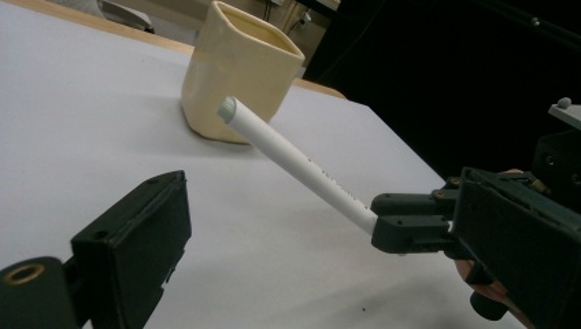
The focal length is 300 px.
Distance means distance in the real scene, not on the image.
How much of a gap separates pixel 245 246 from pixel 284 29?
5.397 feet

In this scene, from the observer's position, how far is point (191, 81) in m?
0.286

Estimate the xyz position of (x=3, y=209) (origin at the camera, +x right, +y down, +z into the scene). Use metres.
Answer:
(-0.155, 0.024, 0.160)

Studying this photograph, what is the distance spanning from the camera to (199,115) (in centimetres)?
27.5

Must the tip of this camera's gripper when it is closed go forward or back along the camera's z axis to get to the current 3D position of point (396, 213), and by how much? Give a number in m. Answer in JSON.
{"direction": "forward", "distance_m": 0.073}

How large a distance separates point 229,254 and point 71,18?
0.390 meters

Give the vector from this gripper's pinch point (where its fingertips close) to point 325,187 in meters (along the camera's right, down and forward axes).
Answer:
(0.009, 0.004, 0.044)

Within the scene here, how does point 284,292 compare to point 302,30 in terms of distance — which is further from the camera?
point 302,30

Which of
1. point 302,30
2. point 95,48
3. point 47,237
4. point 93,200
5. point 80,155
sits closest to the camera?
point 47,237

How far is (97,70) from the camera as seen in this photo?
0.296 metres

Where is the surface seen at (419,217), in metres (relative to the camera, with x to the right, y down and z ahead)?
(0.075, 0.031, 0.172)

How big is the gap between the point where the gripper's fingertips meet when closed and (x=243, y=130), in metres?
0.046

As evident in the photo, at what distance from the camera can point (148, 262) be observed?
0.069 metres

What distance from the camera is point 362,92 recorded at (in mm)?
1734

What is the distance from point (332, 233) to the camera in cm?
28.0

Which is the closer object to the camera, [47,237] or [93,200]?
[47,237]

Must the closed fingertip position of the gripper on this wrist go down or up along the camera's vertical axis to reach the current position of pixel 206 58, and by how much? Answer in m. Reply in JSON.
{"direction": "up", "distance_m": 0.100}

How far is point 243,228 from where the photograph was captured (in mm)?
233

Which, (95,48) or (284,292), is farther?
(95,48)

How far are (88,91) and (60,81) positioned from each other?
0.021 metres

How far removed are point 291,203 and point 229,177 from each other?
0.063 meters

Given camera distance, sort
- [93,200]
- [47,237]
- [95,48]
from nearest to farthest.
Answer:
[47,237], [93,200], [95,48]

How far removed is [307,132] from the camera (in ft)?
1.406

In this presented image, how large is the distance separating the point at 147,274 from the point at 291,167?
91mm

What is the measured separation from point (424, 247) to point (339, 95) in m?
0.618

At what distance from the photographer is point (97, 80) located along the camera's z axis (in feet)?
0.931

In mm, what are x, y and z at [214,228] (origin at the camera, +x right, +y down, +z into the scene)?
(-56, 47, 219)
